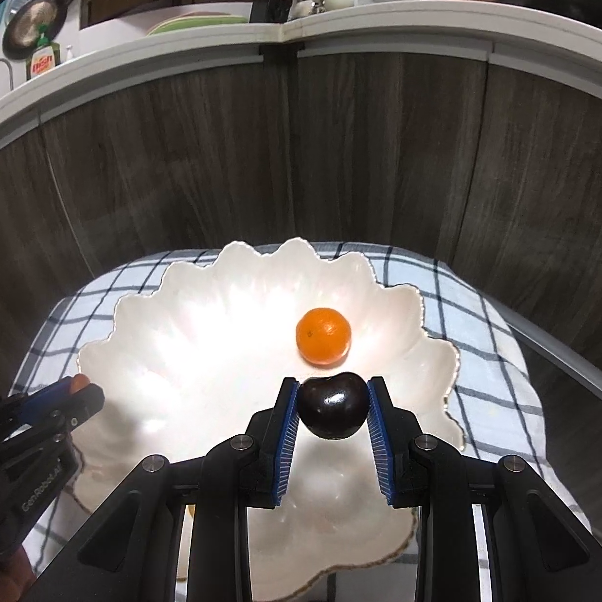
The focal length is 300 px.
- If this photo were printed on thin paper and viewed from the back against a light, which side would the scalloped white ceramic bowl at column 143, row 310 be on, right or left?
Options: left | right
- right
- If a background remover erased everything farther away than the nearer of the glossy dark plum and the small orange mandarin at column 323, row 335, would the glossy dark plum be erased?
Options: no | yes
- no
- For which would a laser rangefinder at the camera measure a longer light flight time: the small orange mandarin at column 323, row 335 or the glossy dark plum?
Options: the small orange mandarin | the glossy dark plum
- the small orange mandarin
